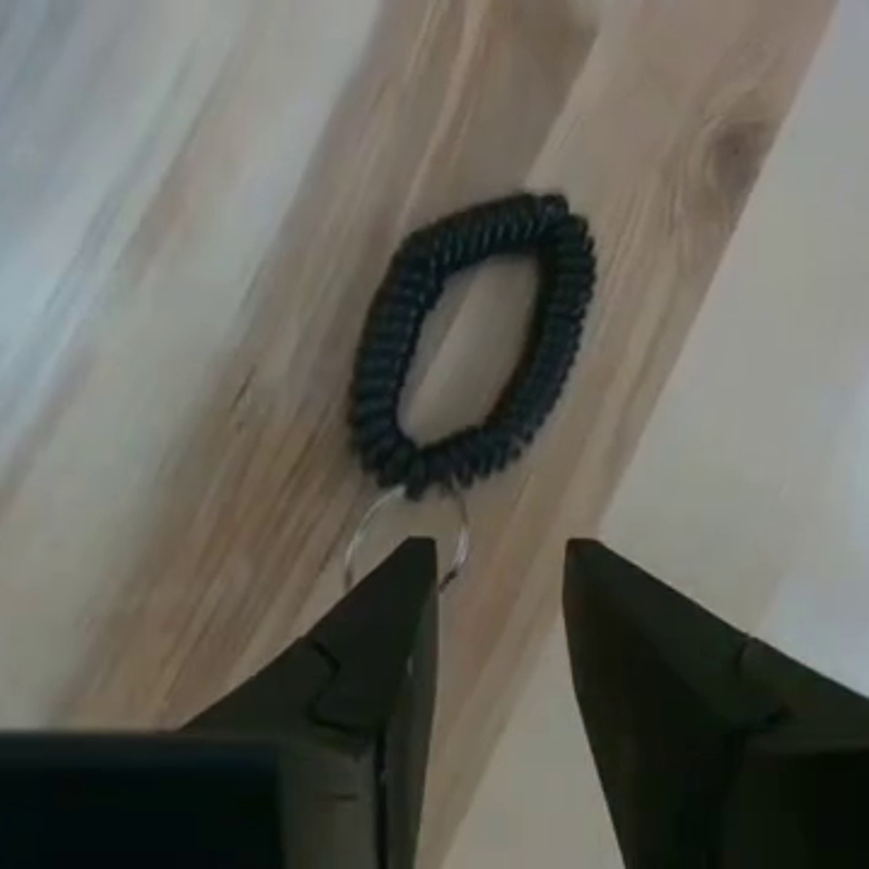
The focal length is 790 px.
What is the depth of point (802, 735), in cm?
5.7
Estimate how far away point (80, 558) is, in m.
0.127
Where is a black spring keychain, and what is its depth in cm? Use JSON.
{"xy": [474, 341], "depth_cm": 14.7}
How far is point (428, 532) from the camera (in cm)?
14.5
